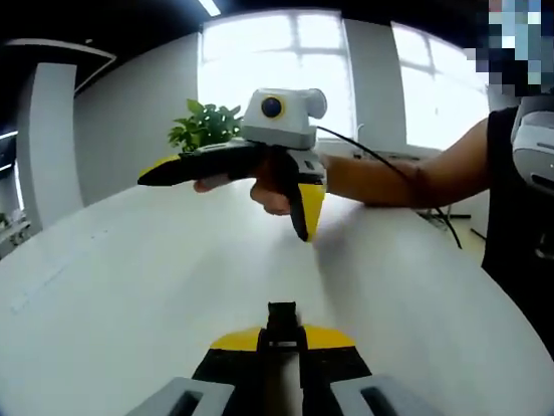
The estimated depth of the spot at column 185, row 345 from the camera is 0.4 feet.
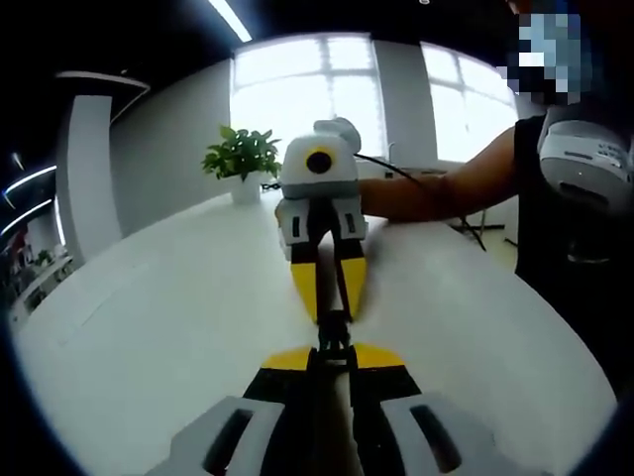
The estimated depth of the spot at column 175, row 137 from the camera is 6.0 feet.
